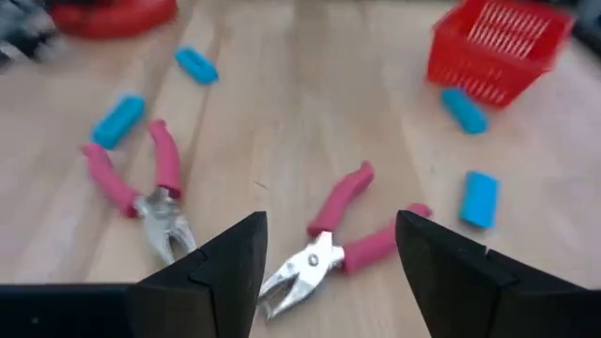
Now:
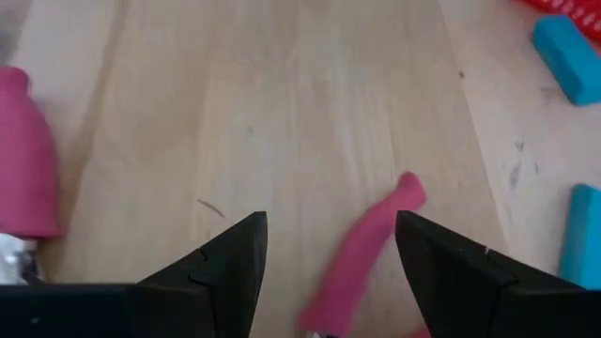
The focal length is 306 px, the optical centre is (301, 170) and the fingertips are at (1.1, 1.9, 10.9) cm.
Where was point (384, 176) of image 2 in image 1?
[353, 164]
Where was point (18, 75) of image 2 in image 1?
[161, 122]
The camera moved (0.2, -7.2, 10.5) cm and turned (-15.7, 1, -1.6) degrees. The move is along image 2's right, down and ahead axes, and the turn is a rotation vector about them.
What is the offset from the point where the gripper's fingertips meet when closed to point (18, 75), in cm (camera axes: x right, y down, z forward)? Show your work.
Same point in image 1: (161, 122)
Lens distortion: small
Without the rotation = (161, 122) rotated by (15.7, -1, 1.6) degrees = (144, 24)
Shift in x = 144 - 18 = 126 px
Pixels from centre = 144 - 301 = -157 px
Depth = (focal length * move right - pixels from centre * move ahead) / shift = (306 * 0.2 - (-157) * 10.5) / 126 = (61.2 - (-1648.5)) / 126 = 1709.7 / 126 = 13.6 cm
Right of the camera = (x - centre x) * depth / focal length = (18 - 301) * 13.6 / 306 = -12.6 cm
Down from the camera = (y - centre y) * depth / focal length = (75 - 170) * 13.6 / 306 = -4.2 cm
Offset = (right, down, depth) - fingertips = (-12.6, -4.2, 13.6) - (1.1, 1.9, 10.9) = (-13.7, -6.1, 2.7) cm
Is that point where the fingertips would close? no
